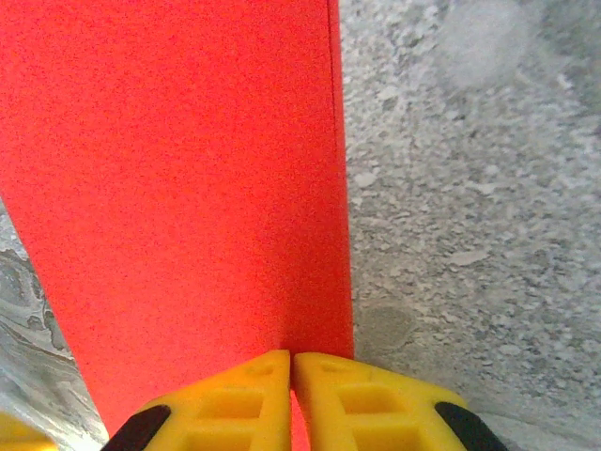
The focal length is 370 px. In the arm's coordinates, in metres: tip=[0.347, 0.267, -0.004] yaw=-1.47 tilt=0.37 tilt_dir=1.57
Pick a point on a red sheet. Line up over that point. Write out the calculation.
Red sheet: at (174, 187)
Going straight down, the gripper lands at: (305, 364)
Error right in the image ~ -0.029 m
Error up in the image ~ 0.045 m
Image right, in the arm's axes = (cos(yaw), sin(yaw)) = (cos(-1.47), sin(-1.47)) = (0.101, -0.995)
Image up, in the arm's axes = (-sin(yaw), cos(yaw)) = (0.995, 0.101)
Move = error right * image right + error up * image up = -0.029 * (0.101, -0.995) + 0.045 * (0.995, 0.101) = (0.042, 0.033) m
New position = tip + move = (0.347, 0.267) + (0.042, 0.033) = (0.389, 0.300) m
Length of the move = sqrt(0.042**2 + 0.033**2) = 0.053 m
Lined up already (within 0.02 m)? 0.053 >= 0.02, so no
